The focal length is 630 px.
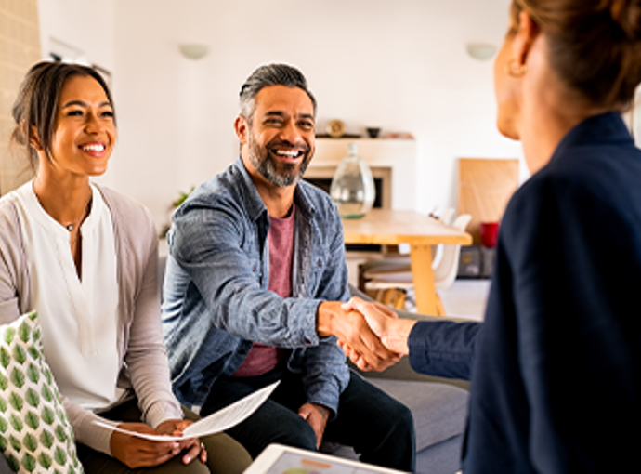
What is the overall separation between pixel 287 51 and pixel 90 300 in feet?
18.1

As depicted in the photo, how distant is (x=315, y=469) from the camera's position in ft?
2.95

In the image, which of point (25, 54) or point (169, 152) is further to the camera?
point (169, 152)

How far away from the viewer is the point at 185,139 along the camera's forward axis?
253 inches

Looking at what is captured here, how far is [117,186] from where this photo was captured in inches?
246

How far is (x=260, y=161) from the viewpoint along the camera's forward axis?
1.73m

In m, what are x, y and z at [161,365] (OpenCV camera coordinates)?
(-0.38, 0.30, 1.47)

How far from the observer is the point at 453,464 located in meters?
1.84

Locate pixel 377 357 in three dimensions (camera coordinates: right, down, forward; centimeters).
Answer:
(12, 26, 135)

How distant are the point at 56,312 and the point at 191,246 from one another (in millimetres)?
345

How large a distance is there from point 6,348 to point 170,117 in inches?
220

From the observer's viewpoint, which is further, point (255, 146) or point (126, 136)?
point (126, 136)

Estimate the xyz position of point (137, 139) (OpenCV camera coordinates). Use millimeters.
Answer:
(-1859, -989, 6375)

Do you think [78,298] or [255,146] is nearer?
[78,298]

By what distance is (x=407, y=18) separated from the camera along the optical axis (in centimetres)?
648

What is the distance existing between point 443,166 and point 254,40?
2.37 metres

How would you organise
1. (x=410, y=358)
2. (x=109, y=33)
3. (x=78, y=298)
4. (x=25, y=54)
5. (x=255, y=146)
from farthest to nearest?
(x=109, y=33) → (x=25, y=54) → (x=255, y=146) → (x=78, y=298) → (x=410, y=358)

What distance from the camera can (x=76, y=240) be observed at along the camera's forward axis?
1.41 m

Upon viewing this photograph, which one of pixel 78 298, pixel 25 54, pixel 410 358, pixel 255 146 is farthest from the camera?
pixel 25 54

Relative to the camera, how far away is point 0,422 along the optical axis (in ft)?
3.48

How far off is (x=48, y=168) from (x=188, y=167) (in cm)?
518

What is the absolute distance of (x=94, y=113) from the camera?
4.75 ft

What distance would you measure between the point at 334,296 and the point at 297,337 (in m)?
0.50
